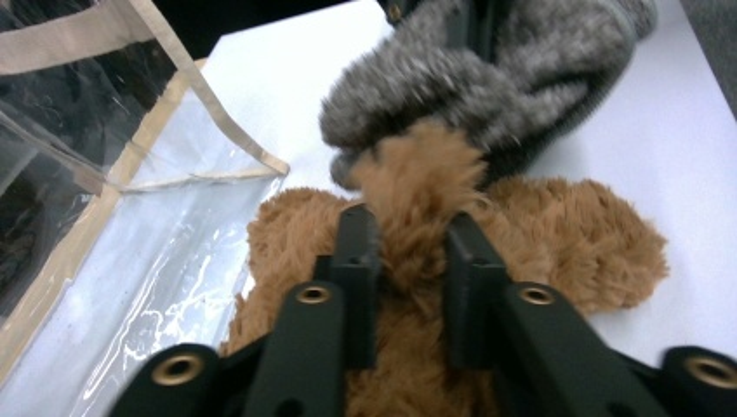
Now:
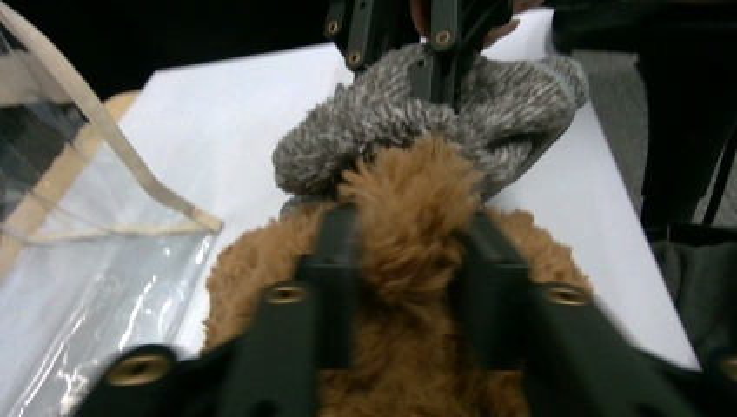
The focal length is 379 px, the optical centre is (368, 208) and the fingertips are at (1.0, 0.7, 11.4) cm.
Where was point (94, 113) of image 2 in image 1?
[180, 60]
